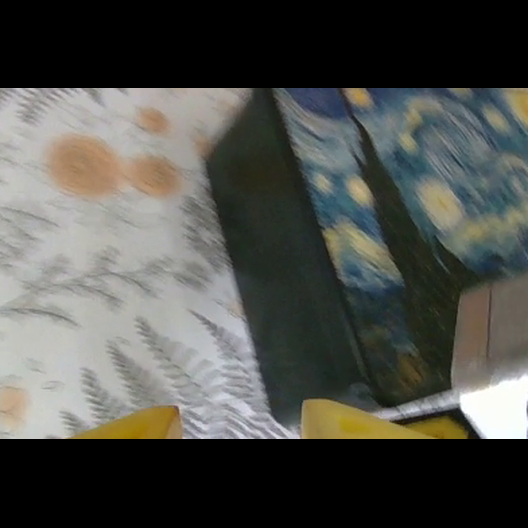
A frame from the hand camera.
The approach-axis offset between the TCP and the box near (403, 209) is 17.2 cm.
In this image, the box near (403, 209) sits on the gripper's right.
